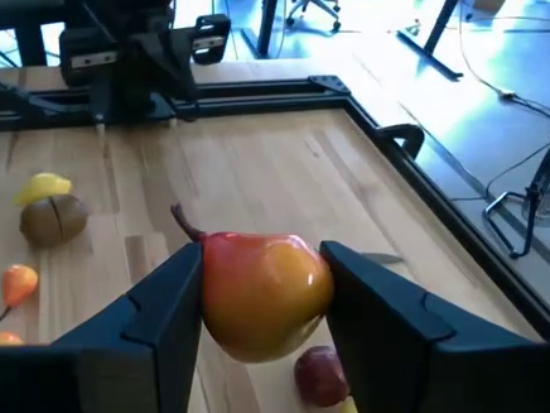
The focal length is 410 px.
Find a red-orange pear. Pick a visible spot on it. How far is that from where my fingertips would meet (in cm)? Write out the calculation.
Where the fingertips would meet: pixel (268, 255), depth ≈ 10.9 cm
Red-orange pear: pixel (266, 279), depth ≈ 8.5 cm
Forward = object depth − fingertip depth = 8.5 − 10.9 = -2.4 cm
Right of the fingertips ≈ -0.3 cm
Down from the fingertips ≈ 0.1 cm
Straight-line distance = √(forward² + right² + down²) = √((-2.4)² + (-0.3)² + 0.1²) = 2.4 cm
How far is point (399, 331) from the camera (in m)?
0.066
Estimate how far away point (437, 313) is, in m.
0.066
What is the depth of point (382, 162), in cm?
62.7
